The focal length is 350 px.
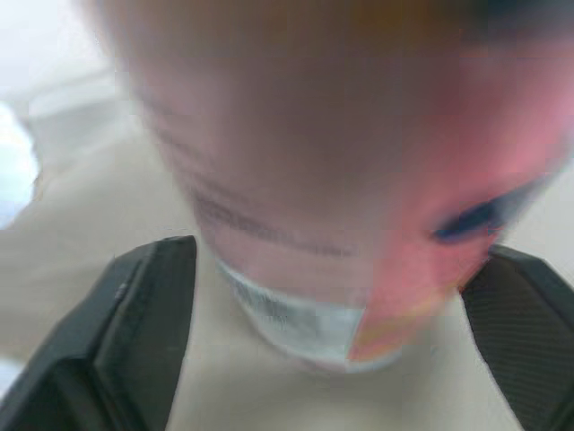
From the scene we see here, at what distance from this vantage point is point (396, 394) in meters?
0.084

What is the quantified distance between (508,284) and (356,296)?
3.5cm

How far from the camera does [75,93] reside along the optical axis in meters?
0.175

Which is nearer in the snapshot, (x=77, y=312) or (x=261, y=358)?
(x=77, y=312)

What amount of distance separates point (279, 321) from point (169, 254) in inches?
1.11

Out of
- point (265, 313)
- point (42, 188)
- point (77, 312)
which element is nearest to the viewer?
point (77, 312)

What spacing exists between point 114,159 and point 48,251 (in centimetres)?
4.4

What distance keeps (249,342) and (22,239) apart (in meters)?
0.093

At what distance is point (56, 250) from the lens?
0.122m

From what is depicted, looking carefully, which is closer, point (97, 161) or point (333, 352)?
point (333, 352)

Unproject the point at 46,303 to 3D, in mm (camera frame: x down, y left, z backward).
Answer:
(27, 76, -110)

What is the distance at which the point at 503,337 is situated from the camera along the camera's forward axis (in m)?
0.074

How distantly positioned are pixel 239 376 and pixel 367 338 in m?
0.036

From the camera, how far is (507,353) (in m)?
0.073

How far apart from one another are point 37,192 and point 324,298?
0.133 m

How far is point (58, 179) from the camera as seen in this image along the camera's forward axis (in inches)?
5.59

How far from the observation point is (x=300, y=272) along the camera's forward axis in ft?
0.200

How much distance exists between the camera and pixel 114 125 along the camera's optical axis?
0.517 feet

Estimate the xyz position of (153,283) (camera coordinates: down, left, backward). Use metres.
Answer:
(0.013, 0.026, -0.068)

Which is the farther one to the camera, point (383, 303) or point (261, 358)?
point (261, 358)

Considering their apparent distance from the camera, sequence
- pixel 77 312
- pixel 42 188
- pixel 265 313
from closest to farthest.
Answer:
pixel 77 312, pixel 265 313, pixel 42 188

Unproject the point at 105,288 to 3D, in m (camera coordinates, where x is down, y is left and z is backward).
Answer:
(0.013, 0.034, -0.065)

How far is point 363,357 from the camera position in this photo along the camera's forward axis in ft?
0.282
